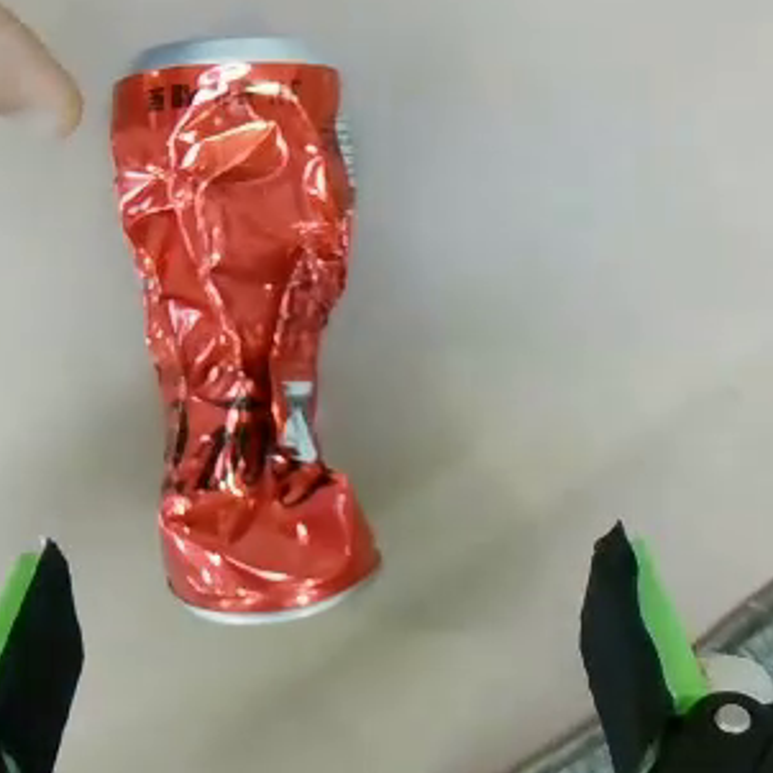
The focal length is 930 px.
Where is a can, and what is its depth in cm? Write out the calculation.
Location: (247, 339)
Endpoints: (217, 42), (289, 618)
Apparent size = √((289 − 217)² + (618 − 42)²) = 580 px
Actual size ≈ 12.2 cm
Depth = focal length × actual size ÷ apparent size = 930 × 12.2 ÷ 580 = 19.6 cm
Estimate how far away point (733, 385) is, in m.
0.23
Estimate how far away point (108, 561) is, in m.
0.25
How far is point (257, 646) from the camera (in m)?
0.25
